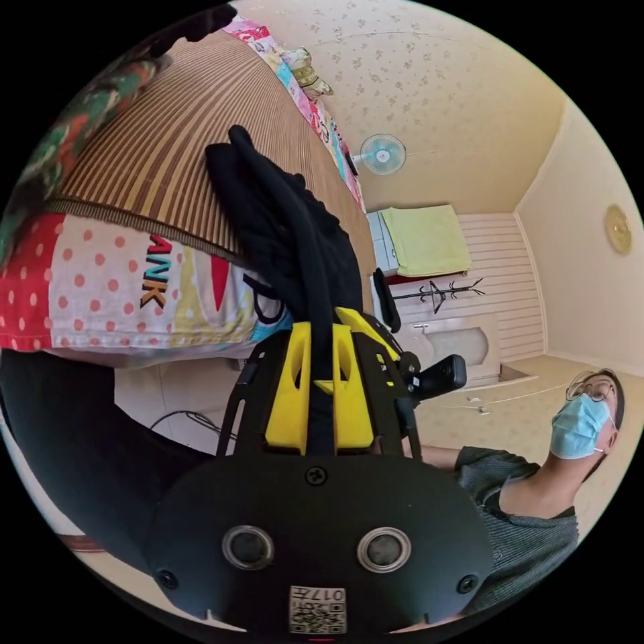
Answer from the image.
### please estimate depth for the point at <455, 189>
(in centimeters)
The point at <455, 189> sits about 188.8 cm away.

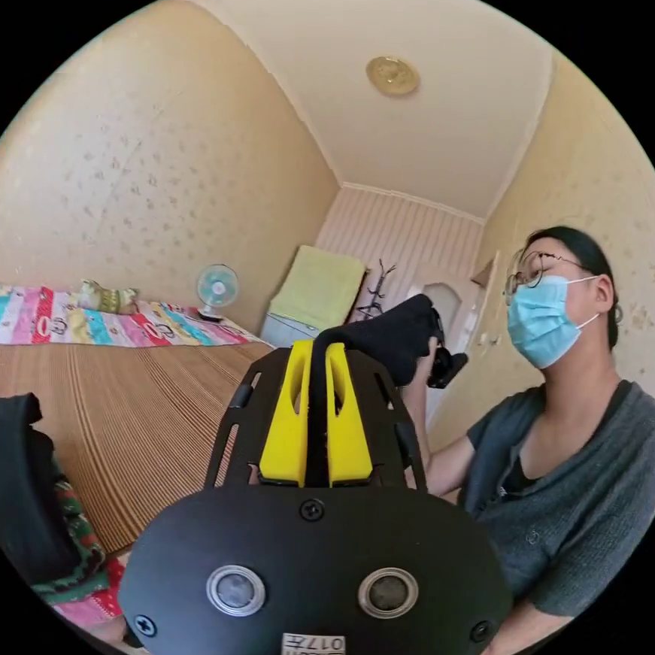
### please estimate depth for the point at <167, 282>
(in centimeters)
The point at <167, 282> sits about 168.4 cm away.

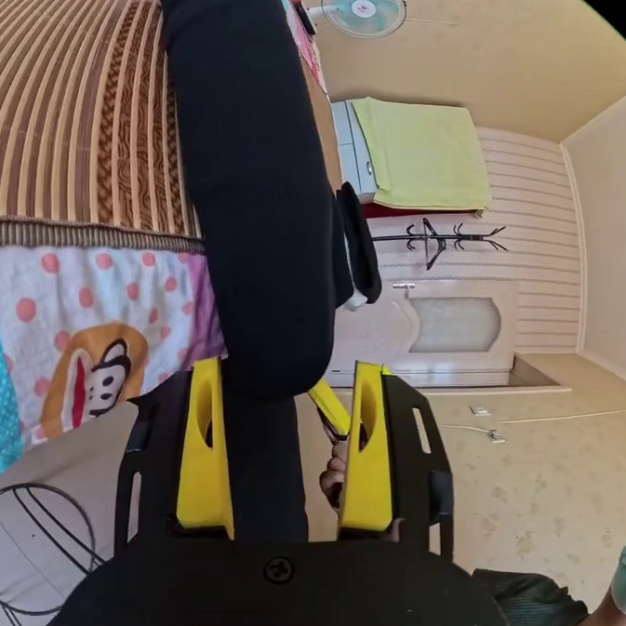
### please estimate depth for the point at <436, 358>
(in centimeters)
The point at <436, 358> sits about 275.1 cm away.

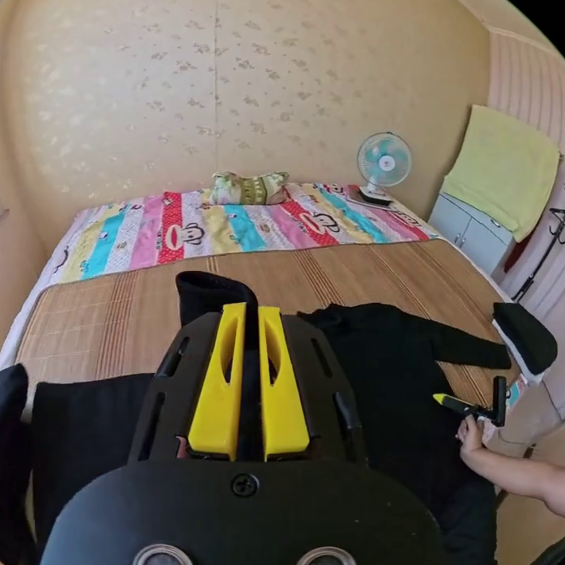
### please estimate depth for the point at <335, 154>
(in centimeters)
The point at <335, 154> sits about 172.0 cm away.

